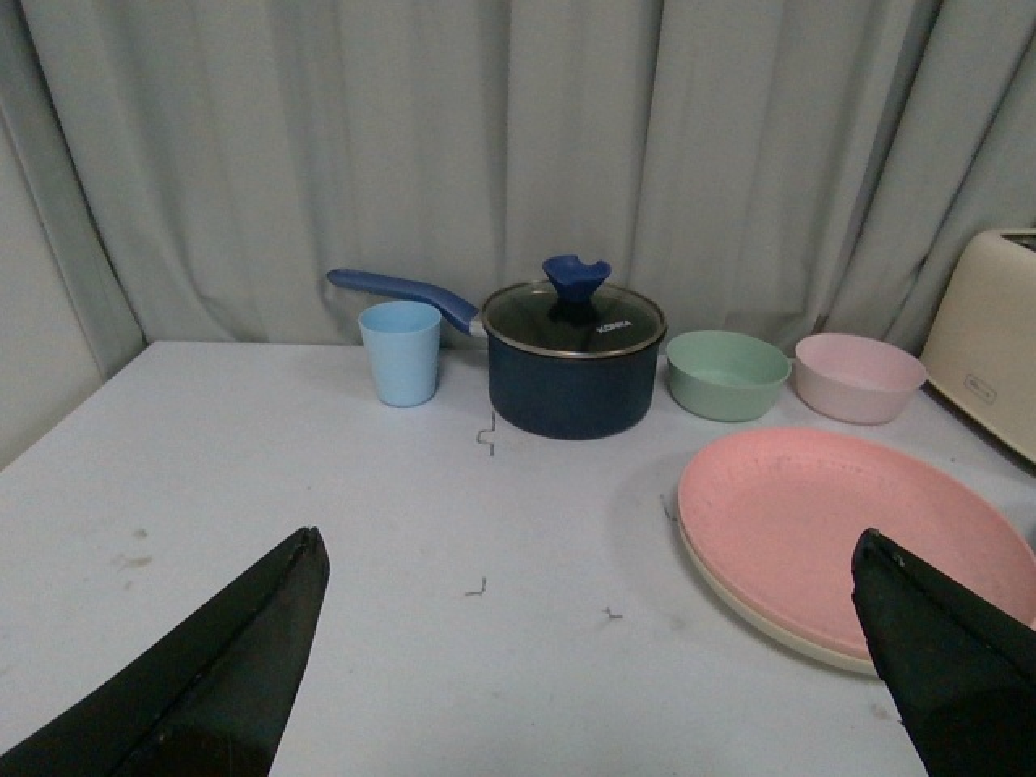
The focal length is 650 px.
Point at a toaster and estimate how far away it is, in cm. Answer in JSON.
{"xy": [980, 348], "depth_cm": 59.7}
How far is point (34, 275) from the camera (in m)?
0.569
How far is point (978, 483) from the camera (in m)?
0.540
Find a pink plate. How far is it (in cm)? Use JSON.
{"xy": [779, 502], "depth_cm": 49.8}
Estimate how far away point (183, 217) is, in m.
0.635
